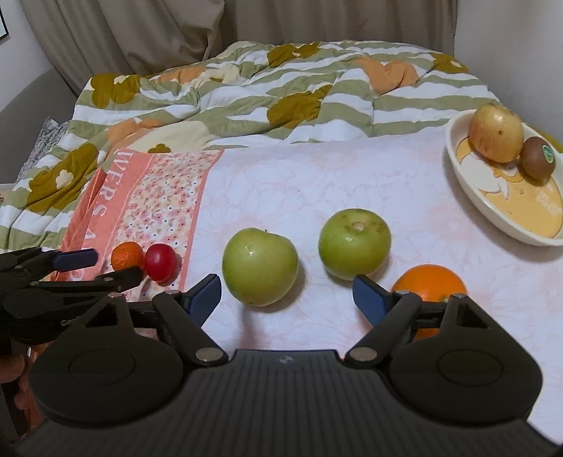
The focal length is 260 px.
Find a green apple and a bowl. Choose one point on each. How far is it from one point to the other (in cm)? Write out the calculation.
Green apple: at (260, 261), depth ≈ 16.4 cm
Bowl: at (505, 202), depth ≈ 19.6 cm
Offset in the image plane ≈ 24.2 cm
Depth offset = 19.6 − 16.4 = 3.2 cm
Distance = √(offset in the image plane² + depth offset²) = √(24.2² + 3.2²) = 24.4 cm
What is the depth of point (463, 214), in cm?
20.4
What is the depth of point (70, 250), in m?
0.236
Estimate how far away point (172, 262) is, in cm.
21.1
